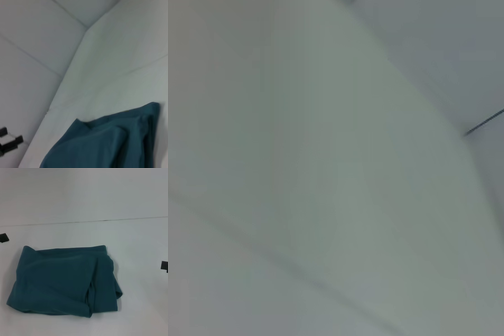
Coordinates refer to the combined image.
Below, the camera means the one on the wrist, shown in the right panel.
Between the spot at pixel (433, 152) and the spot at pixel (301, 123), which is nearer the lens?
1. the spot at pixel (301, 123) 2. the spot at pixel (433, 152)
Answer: 1
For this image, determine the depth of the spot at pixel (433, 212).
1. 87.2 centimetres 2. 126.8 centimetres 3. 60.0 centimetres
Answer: 1
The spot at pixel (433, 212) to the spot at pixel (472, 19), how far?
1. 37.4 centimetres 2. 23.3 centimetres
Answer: 1
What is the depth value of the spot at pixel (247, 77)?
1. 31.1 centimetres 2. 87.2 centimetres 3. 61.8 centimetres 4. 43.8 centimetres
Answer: 3
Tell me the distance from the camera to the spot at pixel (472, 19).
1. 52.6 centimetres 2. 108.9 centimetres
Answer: 2
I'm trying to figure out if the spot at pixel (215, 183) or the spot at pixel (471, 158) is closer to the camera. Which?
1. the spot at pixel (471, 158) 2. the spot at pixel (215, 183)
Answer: 2
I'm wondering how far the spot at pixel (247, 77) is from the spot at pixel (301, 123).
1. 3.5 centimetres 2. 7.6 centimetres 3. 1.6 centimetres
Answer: 2
